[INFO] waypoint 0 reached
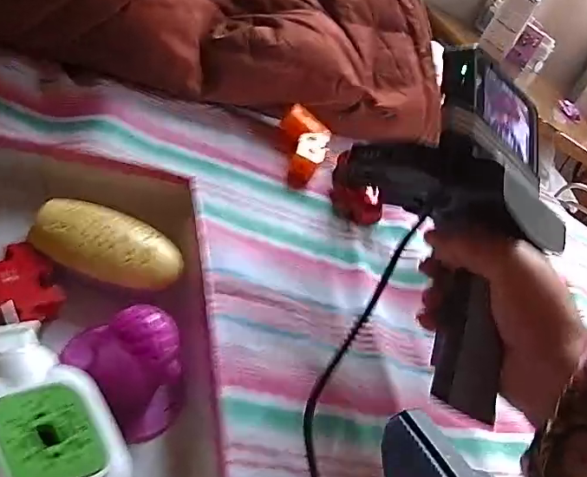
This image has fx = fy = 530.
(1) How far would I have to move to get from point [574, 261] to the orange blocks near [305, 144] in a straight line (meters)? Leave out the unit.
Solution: 0.425
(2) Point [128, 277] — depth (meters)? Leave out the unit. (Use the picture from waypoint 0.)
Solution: 0.231
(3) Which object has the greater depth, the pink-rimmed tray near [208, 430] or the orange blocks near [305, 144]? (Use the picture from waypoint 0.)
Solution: orange blocks
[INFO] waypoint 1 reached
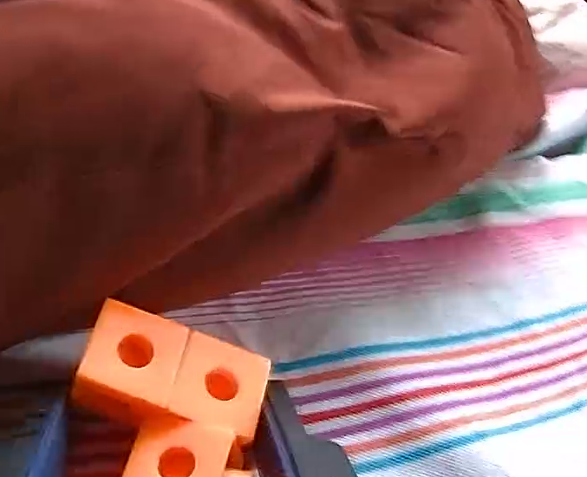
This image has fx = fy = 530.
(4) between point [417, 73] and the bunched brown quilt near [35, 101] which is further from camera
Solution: point [417, 73]
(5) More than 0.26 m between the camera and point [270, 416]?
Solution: No
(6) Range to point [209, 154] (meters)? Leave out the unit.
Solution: 0.117
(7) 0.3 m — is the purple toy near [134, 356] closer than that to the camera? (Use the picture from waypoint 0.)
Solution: Yes
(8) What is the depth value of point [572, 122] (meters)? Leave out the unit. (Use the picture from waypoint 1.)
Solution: 0.257
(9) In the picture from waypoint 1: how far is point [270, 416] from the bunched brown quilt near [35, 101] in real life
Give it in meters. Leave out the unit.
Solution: 0.083
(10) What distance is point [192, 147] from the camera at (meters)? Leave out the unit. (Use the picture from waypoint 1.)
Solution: 0.115
